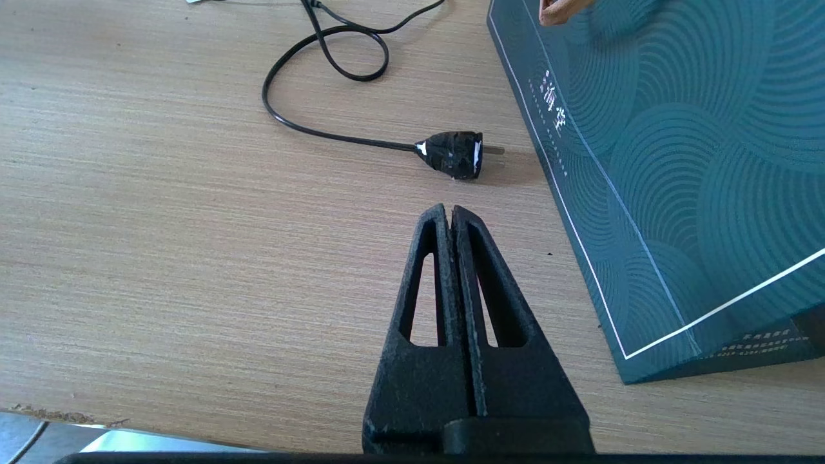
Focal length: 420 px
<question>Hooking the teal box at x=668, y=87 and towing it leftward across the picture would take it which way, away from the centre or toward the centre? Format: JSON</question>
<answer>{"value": "toward the centre"}</answer>
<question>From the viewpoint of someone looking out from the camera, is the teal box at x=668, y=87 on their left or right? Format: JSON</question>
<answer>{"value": "right"}</answer>
